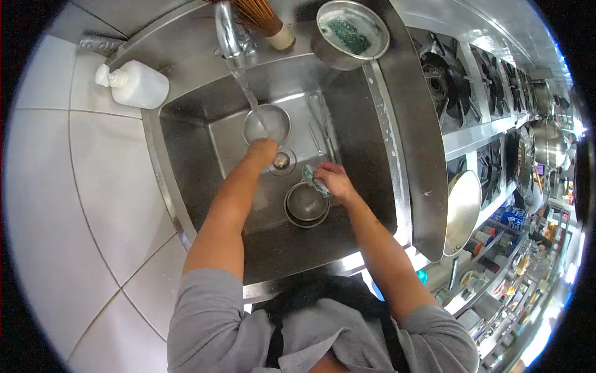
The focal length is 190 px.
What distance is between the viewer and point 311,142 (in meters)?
0.766

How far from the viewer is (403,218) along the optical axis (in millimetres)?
473

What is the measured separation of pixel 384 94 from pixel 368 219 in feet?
1.001

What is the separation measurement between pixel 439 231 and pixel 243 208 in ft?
1.460

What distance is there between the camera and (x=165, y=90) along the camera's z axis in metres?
0.327

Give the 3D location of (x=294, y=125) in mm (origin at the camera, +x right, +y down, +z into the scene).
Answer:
(-14, -240, 762)

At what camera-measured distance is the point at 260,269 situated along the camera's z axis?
0.554 m

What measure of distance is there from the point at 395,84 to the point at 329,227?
51.3 cm

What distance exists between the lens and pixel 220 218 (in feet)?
1.050

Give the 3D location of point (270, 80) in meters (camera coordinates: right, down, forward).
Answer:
(-0.117, -0.441, 0.721)

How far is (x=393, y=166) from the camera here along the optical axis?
44.2 centimetres

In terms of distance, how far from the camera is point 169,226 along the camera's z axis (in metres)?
0.368

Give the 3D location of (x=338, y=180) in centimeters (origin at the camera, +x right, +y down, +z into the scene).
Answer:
(9.6, -0.8, 45.7)

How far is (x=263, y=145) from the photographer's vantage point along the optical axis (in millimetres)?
516

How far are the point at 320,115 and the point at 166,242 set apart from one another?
0.692 meters

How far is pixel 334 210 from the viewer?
727 millimetres
